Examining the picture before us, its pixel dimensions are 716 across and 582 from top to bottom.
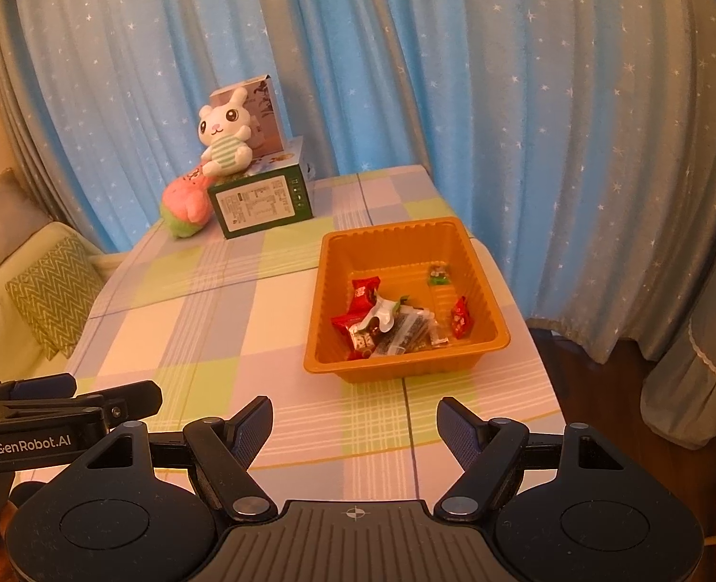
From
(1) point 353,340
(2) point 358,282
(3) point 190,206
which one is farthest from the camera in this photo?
(3) point 190,206

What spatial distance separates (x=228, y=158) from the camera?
67.7 centimetres

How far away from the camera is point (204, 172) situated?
675 millimetres

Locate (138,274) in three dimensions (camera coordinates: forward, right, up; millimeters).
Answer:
(731, -518, 48)

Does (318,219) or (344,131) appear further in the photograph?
(344,131)

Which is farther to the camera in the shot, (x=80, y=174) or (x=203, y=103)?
(x=80, y=174)

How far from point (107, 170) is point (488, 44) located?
1.438 m

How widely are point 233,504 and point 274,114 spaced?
0.834m

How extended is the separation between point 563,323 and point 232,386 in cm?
128.2

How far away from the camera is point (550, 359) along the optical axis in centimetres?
125.0

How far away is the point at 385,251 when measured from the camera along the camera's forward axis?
22.32 inches

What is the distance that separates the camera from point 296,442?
1.206ft

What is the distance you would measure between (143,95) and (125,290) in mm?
694

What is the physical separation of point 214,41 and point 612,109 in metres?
1.114

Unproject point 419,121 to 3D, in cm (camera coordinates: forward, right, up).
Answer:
(82.8, 15.5, 43.2)

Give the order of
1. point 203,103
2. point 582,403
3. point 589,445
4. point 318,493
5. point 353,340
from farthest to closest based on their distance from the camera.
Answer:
1. point 582,403
2. point 203,103
3. point 353,340
4. point 318,493
5. point 589,445

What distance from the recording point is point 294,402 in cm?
41.1

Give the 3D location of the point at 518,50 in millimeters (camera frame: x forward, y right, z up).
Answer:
(668, 393, 601)

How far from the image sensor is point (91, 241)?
1387 mm

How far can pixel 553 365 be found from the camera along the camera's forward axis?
48.42 inches

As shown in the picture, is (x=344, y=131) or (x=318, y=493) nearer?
(x=318, y=493)

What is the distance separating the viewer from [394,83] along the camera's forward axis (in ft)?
2.632

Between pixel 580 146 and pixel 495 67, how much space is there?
12.97 inches
